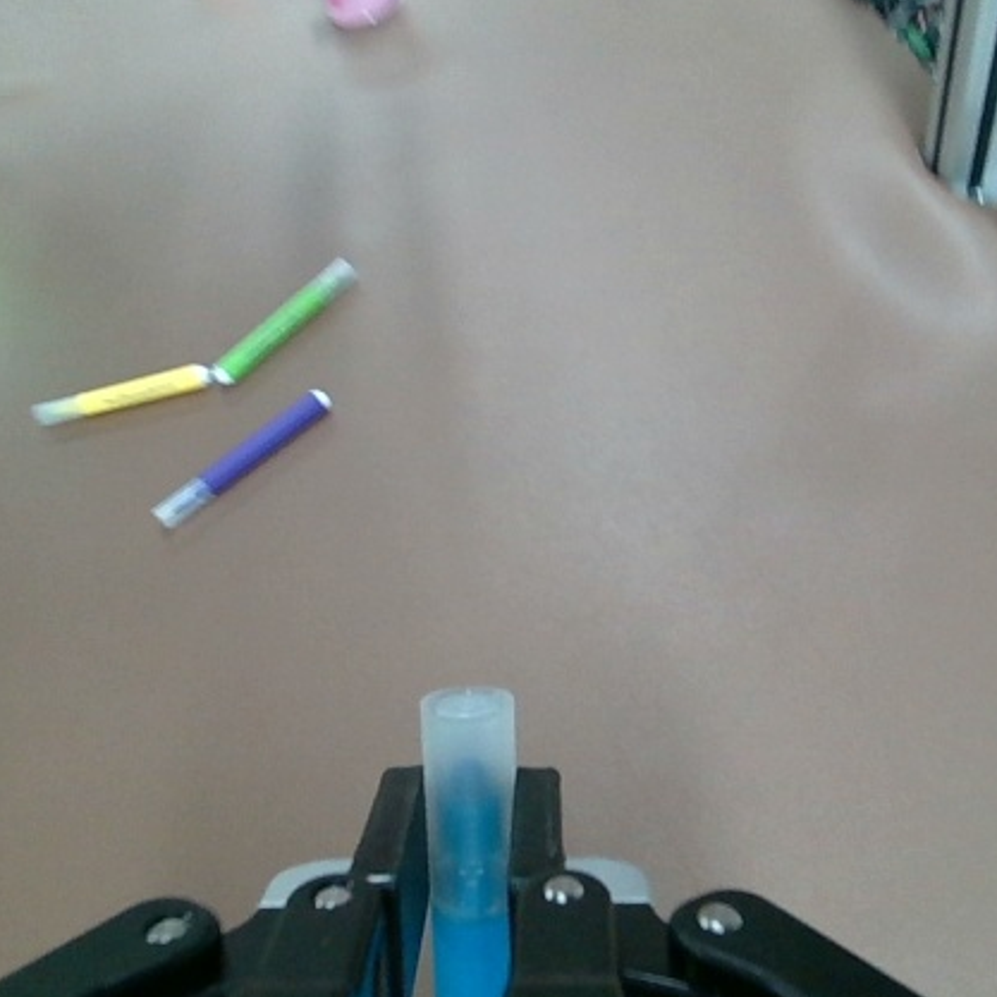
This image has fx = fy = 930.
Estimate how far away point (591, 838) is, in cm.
41.6
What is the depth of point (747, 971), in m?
0.099
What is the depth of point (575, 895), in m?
0.116
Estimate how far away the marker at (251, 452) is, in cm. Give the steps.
Physical size ~ 13.0 cm
Opposite edges: (161, 520), (325, 397)
Size in the image = sqrt((325 - 161)**2 + (520 - 397)**2) = 205 px
Depth = focal length * physical size / size in the image = 930 * 13.0 / 205 = 59.0 cm
